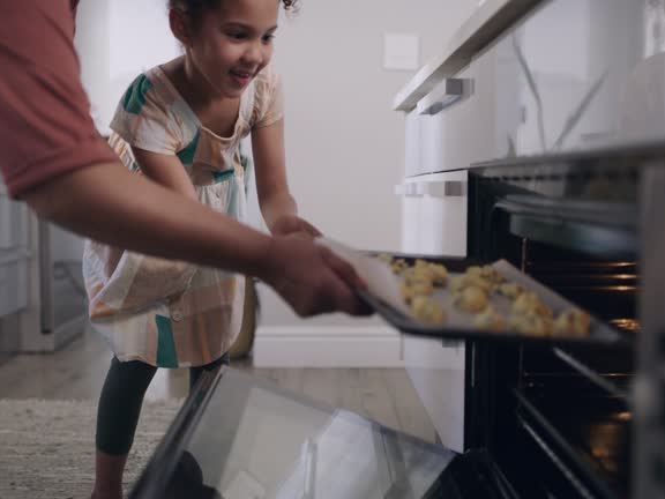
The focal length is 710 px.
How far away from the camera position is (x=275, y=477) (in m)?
0.91

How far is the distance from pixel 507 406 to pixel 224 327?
1.77 feet

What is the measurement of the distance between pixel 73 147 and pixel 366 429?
1.77 ft

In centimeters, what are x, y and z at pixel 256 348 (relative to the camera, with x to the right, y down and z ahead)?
(-26, 34, 244)

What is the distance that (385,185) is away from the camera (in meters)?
2.46

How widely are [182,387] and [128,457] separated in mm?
607

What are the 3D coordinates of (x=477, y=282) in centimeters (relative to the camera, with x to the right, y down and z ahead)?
(14, 3, 71)

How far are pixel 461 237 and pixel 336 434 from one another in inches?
17.6

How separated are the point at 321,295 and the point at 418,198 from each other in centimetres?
110

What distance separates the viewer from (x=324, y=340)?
8.08 ft

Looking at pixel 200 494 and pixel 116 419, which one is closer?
pixel 200 494

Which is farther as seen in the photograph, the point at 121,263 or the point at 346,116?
the point at 346,116

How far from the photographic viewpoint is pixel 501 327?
537 mm

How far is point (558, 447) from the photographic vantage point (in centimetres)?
84

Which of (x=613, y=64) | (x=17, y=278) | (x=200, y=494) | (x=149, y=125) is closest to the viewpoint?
(x=613, y=64)

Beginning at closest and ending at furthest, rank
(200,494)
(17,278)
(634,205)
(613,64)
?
(634,205), (613,64), (200,494), (17,278)

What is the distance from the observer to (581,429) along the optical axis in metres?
0.86

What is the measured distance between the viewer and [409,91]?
68.8 inches

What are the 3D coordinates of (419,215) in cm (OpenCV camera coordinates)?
(21, -8, 170)

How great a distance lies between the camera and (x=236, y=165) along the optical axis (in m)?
1.33

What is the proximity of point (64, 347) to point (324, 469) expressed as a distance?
1.98m

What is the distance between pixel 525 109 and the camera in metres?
0.90

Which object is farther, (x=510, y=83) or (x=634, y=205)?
(x=510, y=83)
